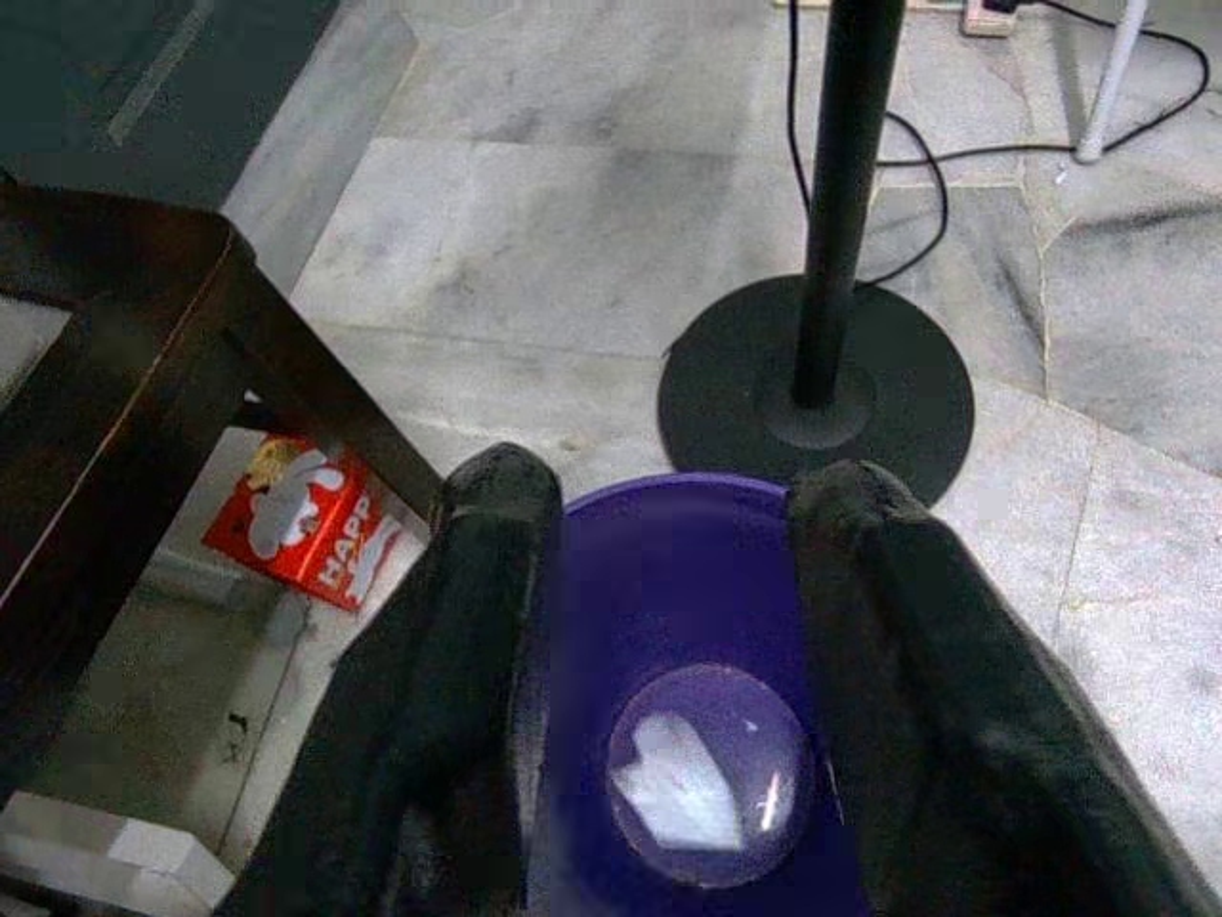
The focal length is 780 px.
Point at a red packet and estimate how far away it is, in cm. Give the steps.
Position in the image: (302, 520)
Endpoints: (240, 481), (385, 555)
Size in pixels = sqrt((385 - 240)^2 + (555 - 481)^2) = 163 px
True size: about 14.4 cm
Distance = focal length * true size / size in pixels = 780 * 14.4 / 163 = 68.9 cm
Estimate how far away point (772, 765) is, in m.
0.622
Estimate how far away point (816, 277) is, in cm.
58.2
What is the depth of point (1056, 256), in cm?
78.4
